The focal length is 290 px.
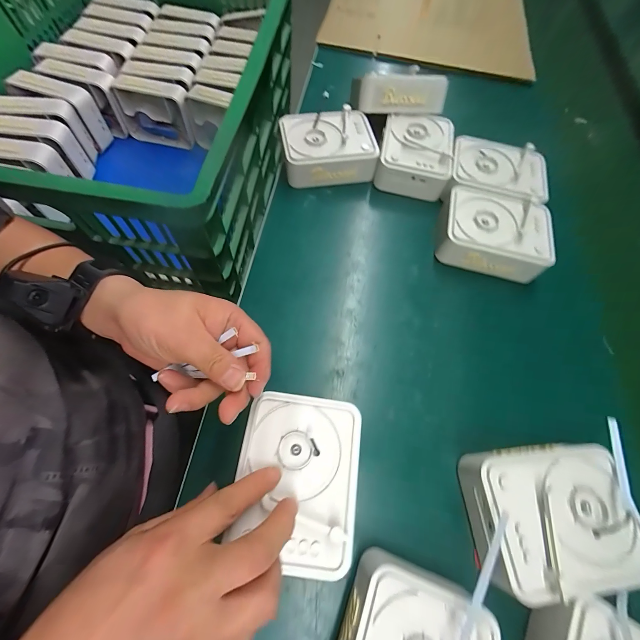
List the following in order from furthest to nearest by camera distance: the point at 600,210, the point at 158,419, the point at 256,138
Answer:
the point at 600,210 > the point at 256,138 > the point at 158,419

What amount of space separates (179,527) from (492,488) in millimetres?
234

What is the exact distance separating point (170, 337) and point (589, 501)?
35.8cm

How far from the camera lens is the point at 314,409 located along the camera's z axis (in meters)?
0.253

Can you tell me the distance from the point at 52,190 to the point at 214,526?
13.26 inches

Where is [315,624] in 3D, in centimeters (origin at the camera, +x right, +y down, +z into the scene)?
(-0.3, 24.1, 22.9)

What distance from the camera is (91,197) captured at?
0.290 metres

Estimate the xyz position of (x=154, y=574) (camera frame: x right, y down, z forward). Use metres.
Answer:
(-0.090, 0.138, 0.157)

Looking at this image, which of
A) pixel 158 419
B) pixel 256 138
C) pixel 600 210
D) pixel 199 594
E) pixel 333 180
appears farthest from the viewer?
pixel 600 210

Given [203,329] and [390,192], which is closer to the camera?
[203,329]

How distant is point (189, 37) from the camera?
1.907 ft

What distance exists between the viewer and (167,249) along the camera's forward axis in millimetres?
376

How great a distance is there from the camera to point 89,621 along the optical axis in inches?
5.80

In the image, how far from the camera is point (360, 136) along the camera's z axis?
39.6 centimetres

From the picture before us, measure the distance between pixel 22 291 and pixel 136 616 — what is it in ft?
0.660

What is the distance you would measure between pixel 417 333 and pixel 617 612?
25.6 centimetres

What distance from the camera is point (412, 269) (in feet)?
1.210

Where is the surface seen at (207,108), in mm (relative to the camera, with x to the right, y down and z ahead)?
(-200, -376, 514)

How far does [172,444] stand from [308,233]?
320mm

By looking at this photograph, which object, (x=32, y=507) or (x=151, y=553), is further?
(x=32, y=507)

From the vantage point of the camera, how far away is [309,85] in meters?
0.544

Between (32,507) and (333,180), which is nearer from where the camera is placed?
(32,507)

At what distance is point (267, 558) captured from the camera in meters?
0.169
